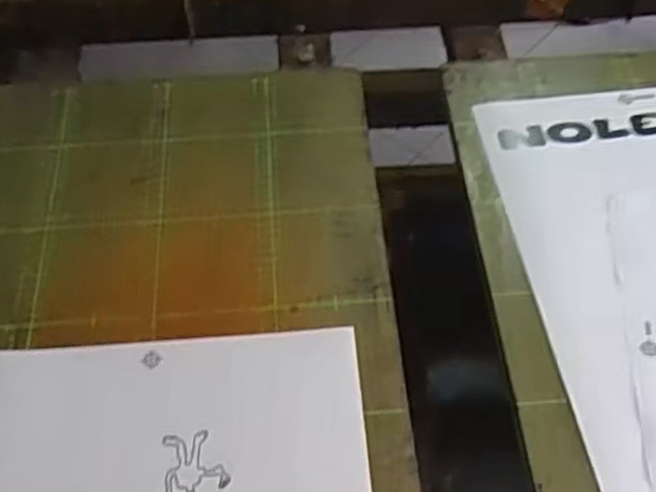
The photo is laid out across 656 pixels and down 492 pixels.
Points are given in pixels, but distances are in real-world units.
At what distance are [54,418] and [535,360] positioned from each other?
37.6cm

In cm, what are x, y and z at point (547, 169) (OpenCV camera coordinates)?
(20.6, -7.0, 69.3)

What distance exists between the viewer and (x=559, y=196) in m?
0.67

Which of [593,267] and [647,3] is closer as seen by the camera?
[593,267]

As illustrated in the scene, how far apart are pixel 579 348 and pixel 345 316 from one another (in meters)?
0.19

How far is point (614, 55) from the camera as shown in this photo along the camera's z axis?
78.2 centimetres

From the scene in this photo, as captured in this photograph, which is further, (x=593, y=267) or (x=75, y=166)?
(x=75, y=166)

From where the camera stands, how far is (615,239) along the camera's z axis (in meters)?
0.64

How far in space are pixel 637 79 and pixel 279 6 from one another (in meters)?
0.39

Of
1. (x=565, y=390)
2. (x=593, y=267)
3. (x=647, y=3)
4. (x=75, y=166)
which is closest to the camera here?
(x=565, y=390)

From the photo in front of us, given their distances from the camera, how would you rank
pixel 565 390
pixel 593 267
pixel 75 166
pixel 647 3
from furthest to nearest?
pixel 647 3
pixel 75 166
pixel 593 267
pixel 565 390

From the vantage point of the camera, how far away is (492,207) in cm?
66.9

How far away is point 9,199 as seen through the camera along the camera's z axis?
664mm

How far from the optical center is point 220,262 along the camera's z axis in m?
0.63

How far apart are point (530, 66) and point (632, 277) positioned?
0.882ft

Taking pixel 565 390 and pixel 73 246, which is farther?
pixel 73 246

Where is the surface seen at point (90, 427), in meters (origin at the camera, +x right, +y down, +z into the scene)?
(-0.179, 0.138, 0.540)

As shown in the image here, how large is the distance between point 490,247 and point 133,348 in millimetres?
316

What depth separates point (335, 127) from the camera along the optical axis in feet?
2.35

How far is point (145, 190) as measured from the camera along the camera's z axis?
68.6cm

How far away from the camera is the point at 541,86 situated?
759 millimetres

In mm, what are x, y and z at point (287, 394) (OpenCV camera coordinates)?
(-32, 118, 565)

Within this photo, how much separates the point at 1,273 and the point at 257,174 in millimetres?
239
